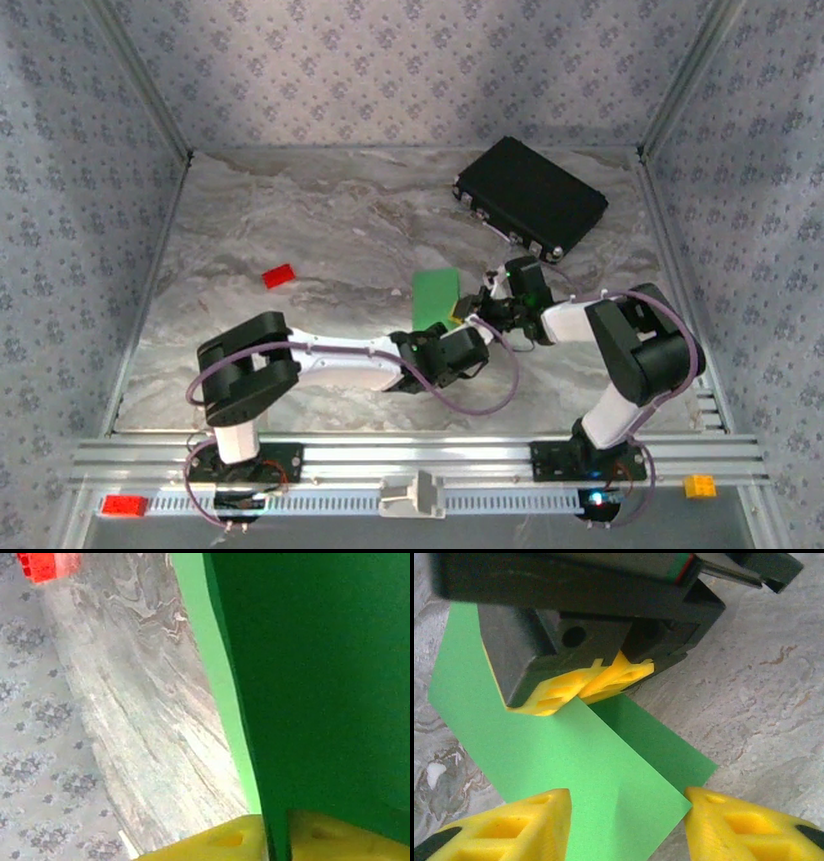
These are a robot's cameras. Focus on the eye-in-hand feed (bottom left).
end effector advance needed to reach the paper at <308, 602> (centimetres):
1.4
